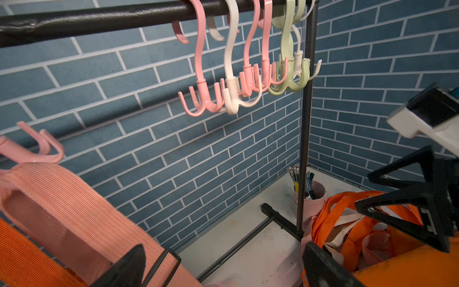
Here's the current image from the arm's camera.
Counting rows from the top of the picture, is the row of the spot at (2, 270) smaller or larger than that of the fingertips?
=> Larger.
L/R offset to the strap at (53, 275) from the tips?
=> 17.3 centimeters left.
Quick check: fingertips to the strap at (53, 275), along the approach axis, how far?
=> 3.0 centimeters.
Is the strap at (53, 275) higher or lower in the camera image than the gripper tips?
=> Lower.
